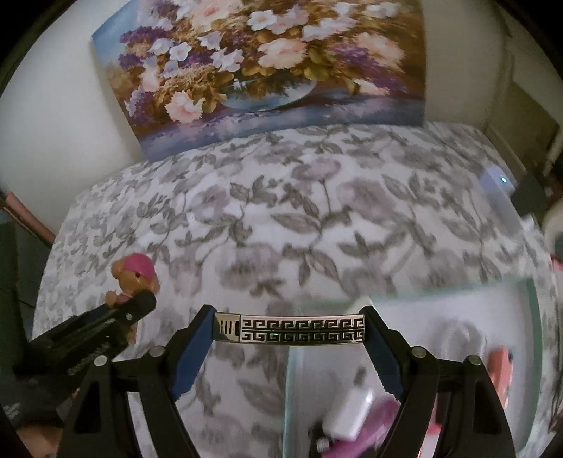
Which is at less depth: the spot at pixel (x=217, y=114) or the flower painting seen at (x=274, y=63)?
flower painting seen at (x=274, y=63)

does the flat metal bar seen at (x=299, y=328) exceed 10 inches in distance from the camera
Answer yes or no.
No

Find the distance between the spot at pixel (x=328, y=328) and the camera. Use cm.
10.3

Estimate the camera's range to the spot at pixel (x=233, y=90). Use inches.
11.7

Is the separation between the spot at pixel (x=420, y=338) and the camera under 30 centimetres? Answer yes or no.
Yes

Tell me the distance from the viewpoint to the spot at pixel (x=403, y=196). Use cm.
24.5

